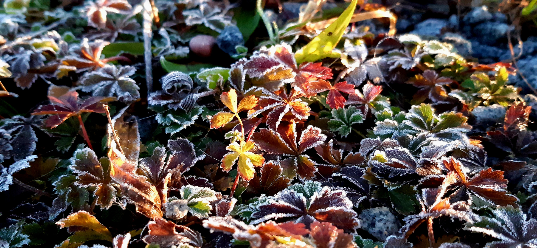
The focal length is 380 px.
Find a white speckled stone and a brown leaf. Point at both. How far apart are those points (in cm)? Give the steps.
White speckled stone: at (379, 222), depth ≈ 15.5 cm
Brown leaf: at (135, 186), depth ≈ 14.0 cm
Offset in the image plane ≈ 9.7 cm
Depth offset = 15.5 - 14.0 = 1.5 cm
Distance = √(offset in the image plane² + depth offset²) = √(9.7² + 1.5²) = 9.8 cm
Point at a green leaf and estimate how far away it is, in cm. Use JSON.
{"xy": [183, 67], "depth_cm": 23.0}
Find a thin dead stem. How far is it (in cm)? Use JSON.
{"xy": [113, 130], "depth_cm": 15.9}
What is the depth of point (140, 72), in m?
0.229
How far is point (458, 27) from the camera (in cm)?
28.9
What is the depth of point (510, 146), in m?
0.182
